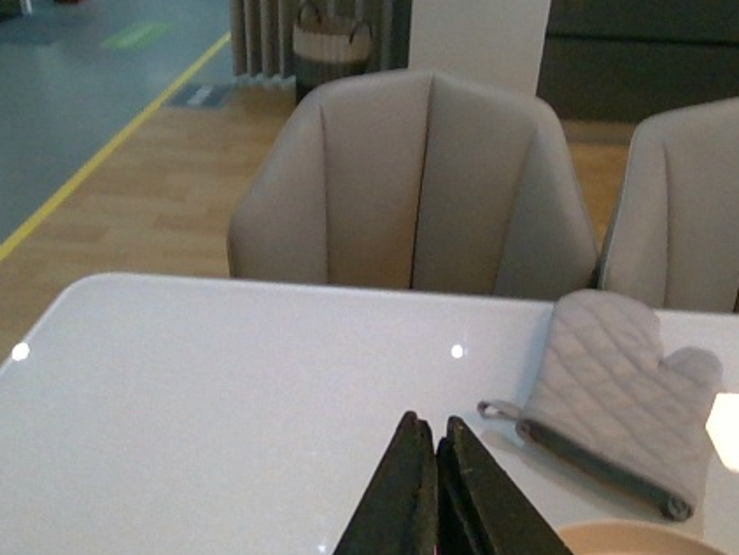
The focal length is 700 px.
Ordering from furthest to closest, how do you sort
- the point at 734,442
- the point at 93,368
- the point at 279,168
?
the point at 279,168, the point at 93,368, the point at 734,442

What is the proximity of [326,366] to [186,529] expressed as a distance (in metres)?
0.215

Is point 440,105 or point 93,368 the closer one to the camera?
point 93,368

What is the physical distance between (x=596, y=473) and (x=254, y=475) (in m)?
0.266

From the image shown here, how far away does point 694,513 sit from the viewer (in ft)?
1.687

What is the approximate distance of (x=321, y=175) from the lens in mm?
885

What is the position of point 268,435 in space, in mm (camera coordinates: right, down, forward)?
(-85, 133, 586)

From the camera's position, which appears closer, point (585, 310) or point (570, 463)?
point (570, 463)

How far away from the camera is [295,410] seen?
2.009 ft

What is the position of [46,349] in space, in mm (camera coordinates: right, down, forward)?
(-315, 70, 678)

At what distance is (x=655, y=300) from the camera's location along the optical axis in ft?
2.849

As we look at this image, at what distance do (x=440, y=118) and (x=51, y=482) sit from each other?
1.958 feet

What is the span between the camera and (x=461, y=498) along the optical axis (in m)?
0.081

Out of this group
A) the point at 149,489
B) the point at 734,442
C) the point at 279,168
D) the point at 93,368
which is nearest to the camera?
the point at 149,489

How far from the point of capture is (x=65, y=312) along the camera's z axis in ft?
2.402

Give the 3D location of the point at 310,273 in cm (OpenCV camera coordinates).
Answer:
(-7.8, -0.4, 92.7)

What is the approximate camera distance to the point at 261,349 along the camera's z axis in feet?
2.260

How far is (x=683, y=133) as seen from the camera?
2.773 ft

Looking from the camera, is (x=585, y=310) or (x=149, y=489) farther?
(x=585, y=310)

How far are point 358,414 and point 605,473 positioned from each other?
8.18 inches

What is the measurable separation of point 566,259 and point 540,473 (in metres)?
0.357

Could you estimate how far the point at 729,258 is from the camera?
88.3cm

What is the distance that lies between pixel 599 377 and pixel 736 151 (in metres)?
0.422
